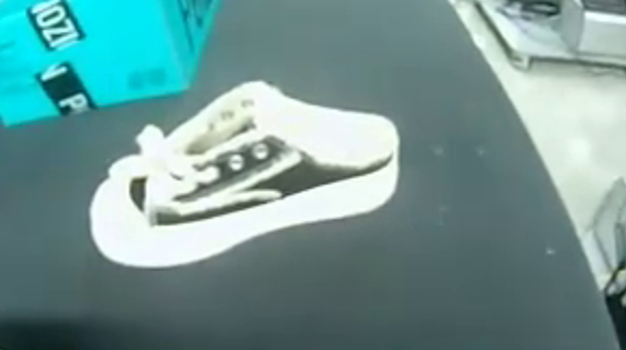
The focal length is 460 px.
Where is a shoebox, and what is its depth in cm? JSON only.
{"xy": [108, 20], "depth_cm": 45.3}
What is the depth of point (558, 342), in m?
0.267
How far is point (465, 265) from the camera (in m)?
0.324
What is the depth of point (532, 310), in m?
0.288
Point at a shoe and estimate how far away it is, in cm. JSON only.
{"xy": [261, 164], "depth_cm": 31.4}
